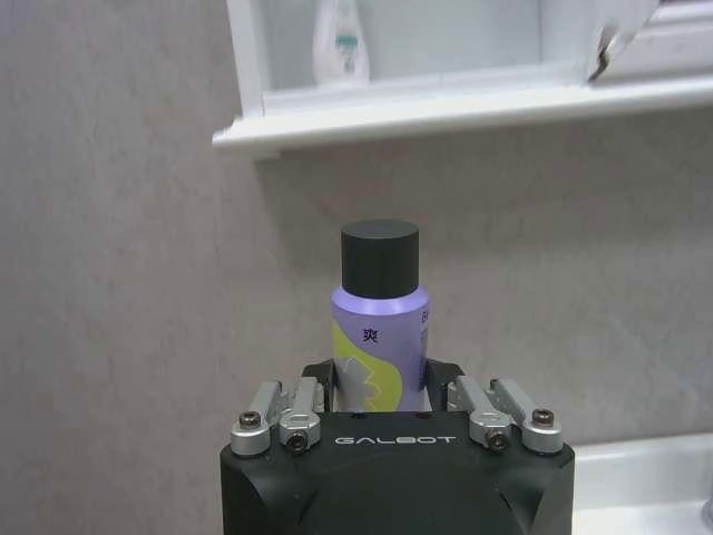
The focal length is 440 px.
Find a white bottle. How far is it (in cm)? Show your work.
Position in the image: (340, 58)
Edge pixels: (313, 42), (363, 42)
Size in pixels = 363 - 313 = 50 px
Actual size ≈ 4.2 cm
Distance from the camera = focal length * actual size / size in pixels = 440 * 4.2 / 50 = 37.0 cm
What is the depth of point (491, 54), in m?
0.42
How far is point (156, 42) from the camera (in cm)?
41.8
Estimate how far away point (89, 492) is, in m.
0.53
